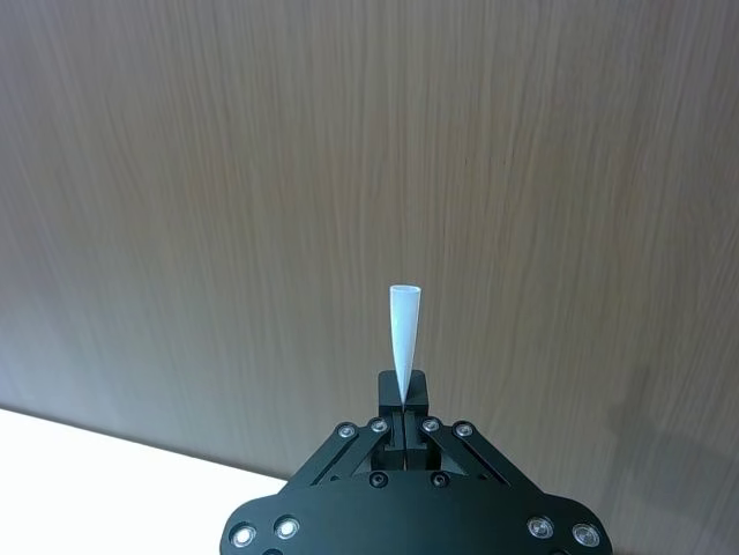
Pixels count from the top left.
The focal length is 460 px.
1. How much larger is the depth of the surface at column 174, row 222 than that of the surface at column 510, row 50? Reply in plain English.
0.12 m, approximately.
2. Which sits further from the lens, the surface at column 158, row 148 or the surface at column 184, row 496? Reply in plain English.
the surface at column 184, row 496
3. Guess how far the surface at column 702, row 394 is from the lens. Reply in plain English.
Roughly 0.30 m from the viewpoint.
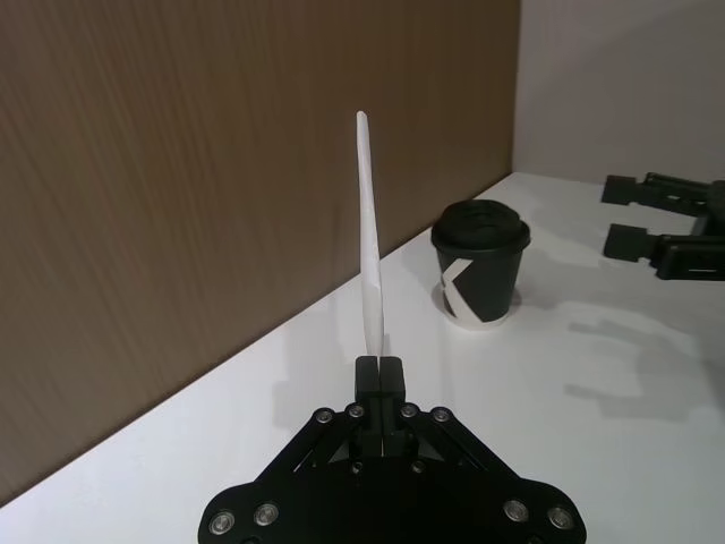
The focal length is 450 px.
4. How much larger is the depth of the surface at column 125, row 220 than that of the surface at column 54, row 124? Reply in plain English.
0.05 m, approximately.
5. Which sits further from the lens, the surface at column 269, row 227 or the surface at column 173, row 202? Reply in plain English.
the surface at column 269, row 227
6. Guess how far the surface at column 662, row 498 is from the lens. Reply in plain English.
Roughly 0.29 m from the viewpoint.
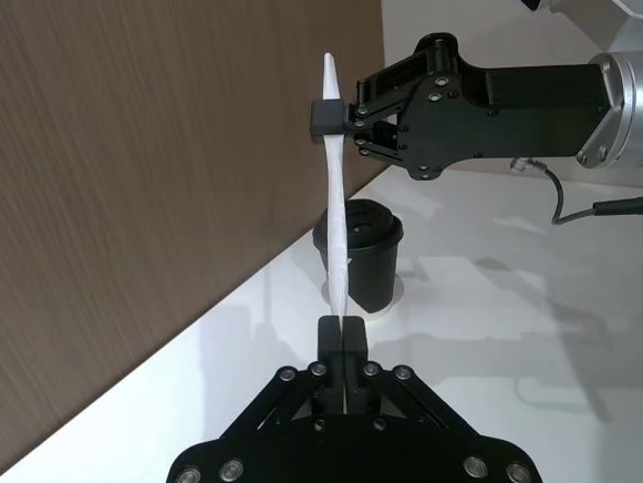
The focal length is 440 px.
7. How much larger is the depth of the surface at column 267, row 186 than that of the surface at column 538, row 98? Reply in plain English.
0.36 m, approximately.
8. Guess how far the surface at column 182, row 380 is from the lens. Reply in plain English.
Roughly 0.42 m from the viewpoint.
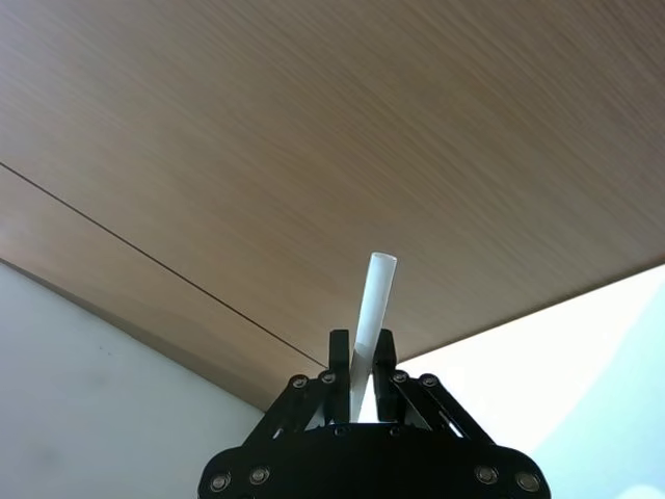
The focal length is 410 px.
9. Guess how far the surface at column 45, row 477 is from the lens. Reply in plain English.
Roughly 0.70 m from the viewpoint.
